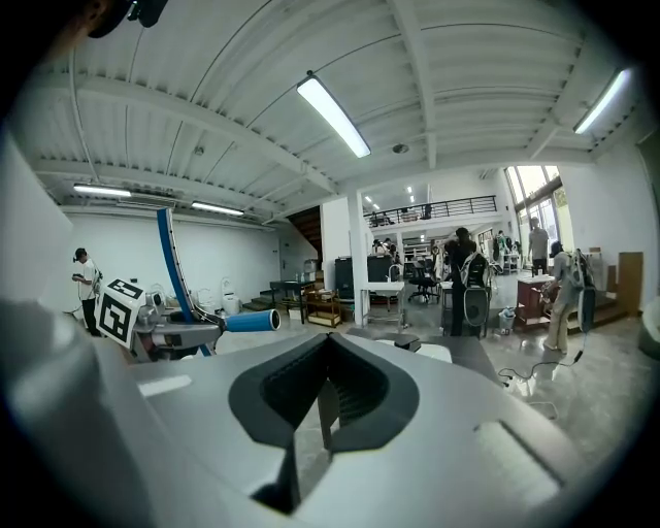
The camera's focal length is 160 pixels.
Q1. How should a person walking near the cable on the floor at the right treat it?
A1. Step over it, avoid tripping or tugging

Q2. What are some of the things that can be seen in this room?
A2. People, tables, ceiling lights, a railing, windows

Q3. What's the distance from my viewpoint to the point at pixel 252,322 in feet? Just the number.
A3. 0.6

Q4. Tell which is farther away: point 437,221 or point 231,333.
A4. point 437,221

Q5. Tell me the distance from the viewpoint to point 354,277. I need it in feet. Just the number.
A5. 9.7

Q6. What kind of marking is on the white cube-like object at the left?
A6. Black square marker patterns

Q7. Please report the distance between the lens and point 230,220. I need it in feet. Just the number.
A7. 13.5

